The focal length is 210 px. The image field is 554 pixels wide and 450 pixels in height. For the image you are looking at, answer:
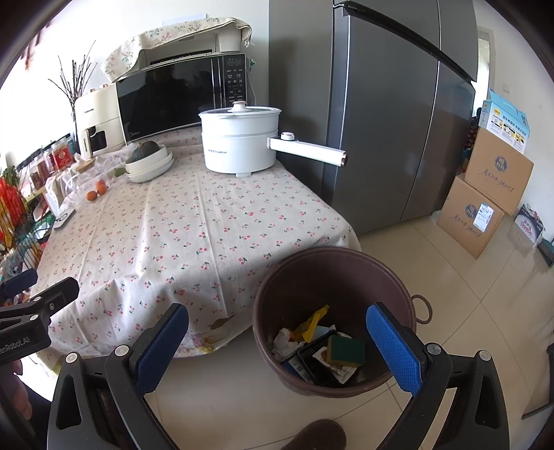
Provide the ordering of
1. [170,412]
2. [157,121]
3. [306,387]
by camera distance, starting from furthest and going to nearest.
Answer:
[157,121] > [170,412] > [306,387]

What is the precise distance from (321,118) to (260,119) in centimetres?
19.0

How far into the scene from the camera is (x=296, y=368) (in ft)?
1.339

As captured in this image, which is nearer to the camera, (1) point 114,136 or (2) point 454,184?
(1) point 114,136

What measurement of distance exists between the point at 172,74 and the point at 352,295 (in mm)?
809

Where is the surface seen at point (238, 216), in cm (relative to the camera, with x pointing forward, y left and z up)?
(40.6, 7.8, 5.3)

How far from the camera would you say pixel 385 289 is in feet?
1.138

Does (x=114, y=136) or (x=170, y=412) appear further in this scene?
(x=114, y=136)

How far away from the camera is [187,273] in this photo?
0.289 meters

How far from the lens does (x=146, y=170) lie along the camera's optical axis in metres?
0.516

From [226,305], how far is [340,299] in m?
0.249

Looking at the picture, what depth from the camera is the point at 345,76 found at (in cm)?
37.7

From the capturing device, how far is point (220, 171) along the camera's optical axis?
0.543m

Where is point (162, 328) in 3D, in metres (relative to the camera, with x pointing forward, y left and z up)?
(0.080, 0.052, -0.038)

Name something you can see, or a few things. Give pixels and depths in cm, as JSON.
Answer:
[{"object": "bin", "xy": [332, 266], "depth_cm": 39.9}]

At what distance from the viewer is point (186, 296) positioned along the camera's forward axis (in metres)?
0.303

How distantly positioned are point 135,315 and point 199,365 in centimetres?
28.2

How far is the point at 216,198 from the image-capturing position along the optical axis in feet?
1.513
